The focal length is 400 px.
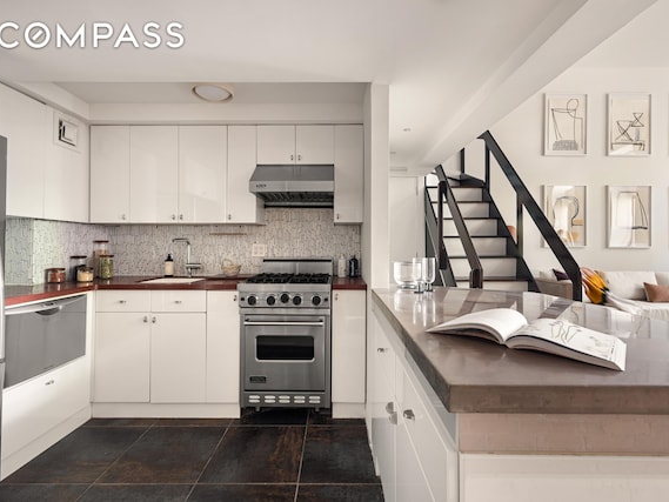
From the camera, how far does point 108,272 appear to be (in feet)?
11.6

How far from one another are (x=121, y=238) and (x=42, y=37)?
2.04 meters

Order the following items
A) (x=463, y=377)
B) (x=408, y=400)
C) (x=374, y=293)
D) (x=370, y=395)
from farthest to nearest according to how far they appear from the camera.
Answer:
(x=370, y=395) > (x=374, y=293) > (x=408, y=400) > (x=463, y=377)

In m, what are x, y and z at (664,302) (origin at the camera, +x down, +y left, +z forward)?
(0.65, -4.16, 4.87)

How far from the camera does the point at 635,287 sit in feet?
17.1

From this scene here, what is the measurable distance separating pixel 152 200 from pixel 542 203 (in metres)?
5.21

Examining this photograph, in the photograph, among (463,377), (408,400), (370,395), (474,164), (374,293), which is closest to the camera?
(463,377)

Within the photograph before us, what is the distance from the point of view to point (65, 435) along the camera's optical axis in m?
2.74

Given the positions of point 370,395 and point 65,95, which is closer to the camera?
point 370,395

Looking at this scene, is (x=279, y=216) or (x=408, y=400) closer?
(x=408, y=400)

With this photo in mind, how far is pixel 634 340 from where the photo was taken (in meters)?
0.99

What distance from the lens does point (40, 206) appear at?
292cm

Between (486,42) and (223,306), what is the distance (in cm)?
239

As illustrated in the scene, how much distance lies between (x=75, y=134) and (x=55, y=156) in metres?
0.34

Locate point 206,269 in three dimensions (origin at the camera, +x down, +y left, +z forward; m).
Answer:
(0.18, 1.19, 3.79)

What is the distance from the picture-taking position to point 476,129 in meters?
3.42

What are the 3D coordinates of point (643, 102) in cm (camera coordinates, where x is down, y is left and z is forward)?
(-223, -467, 586)

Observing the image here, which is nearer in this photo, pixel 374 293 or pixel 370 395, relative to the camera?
pixel 374 293

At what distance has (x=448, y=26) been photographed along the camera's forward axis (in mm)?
1935

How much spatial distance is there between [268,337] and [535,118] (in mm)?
5370

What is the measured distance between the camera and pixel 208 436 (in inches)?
106

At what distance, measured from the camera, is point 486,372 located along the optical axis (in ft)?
2.47

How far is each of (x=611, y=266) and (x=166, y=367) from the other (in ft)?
19.8
